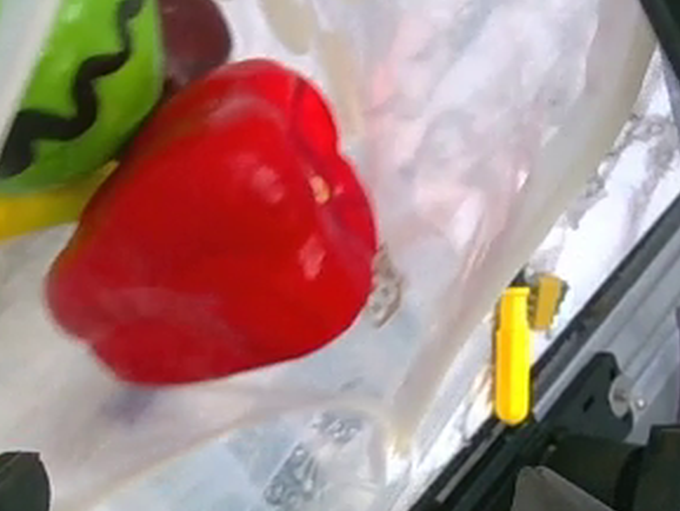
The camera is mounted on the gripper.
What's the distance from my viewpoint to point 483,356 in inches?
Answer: About 21.5 inches
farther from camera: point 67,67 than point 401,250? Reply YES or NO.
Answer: NO
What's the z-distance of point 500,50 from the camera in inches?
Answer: About 21.9 inches
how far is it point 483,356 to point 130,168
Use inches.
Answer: About 14.1 inches
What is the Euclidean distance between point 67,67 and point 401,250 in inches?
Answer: About 11.9 inches
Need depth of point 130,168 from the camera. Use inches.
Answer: About 8.9 inches
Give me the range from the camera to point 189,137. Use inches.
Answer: About 8.5 inches
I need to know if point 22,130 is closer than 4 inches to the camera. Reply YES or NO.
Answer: NO
